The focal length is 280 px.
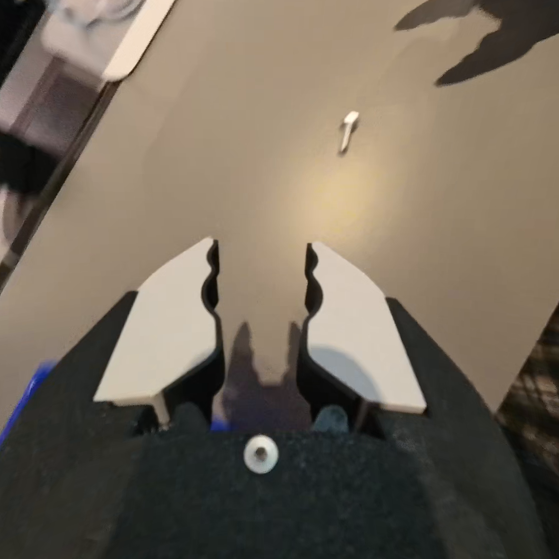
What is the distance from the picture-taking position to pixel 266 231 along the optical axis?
0.33m

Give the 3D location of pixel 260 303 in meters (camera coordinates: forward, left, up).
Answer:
(0.328, 0.024, -0.026)

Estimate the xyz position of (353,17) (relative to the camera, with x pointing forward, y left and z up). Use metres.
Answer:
(0.325, -0.090, 0.322)

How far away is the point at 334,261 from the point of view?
11.1 centimetres

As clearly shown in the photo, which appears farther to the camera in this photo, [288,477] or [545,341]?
[545,341]

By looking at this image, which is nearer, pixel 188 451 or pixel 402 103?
pixel 188 451

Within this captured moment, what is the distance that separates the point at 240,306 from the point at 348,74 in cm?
30.7

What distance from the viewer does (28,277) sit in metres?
0.36

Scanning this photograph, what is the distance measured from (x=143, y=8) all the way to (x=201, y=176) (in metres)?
0.26

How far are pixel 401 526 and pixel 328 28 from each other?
0.45 m

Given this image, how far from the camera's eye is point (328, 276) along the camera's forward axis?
0.337 ft

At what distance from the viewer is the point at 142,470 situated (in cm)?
4.8

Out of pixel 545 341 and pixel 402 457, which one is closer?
pixel 402 457

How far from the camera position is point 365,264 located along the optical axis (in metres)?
0.32

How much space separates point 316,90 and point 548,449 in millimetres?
465

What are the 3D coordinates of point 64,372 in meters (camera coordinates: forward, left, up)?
(0.065, 0.052, -0.022)

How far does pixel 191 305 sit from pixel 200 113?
0.35 metres

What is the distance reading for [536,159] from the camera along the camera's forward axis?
0.30 m

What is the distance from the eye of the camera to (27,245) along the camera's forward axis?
0.36 meters

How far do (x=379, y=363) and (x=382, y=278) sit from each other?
10.16 inches

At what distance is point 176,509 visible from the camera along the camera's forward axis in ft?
0.14
